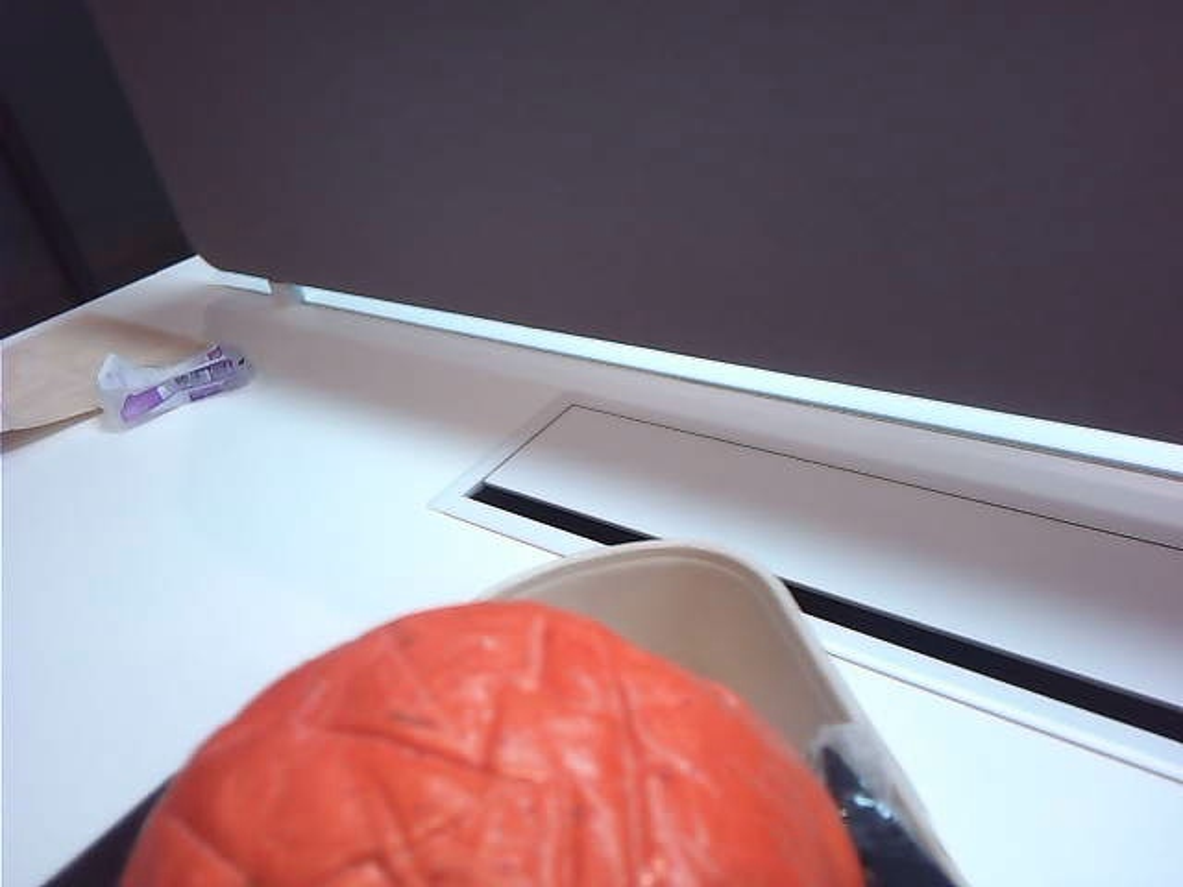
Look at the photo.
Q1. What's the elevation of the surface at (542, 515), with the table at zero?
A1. It's 0.0 inches up.

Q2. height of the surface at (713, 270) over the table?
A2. It's 3.1 inches up.

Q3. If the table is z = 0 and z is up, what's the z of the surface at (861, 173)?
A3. It's 5.1 inches up.

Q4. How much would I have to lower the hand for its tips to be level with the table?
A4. The tips are 6.0 inches up.

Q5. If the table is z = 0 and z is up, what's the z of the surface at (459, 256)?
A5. It's 2.6 inches up.

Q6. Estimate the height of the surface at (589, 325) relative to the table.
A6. Its height is 1.3 inches.

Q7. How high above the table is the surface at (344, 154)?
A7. It's 5.0 inches up.

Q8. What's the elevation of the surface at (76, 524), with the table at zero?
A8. Its height is 0.0 inches.

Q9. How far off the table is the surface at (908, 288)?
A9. Its height is 3.1 inches.

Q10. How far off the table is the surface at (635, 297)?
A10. Its height is 2.2 inches.

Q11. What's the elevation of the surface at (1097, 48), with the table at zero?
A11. Its height is 6.8 inches.

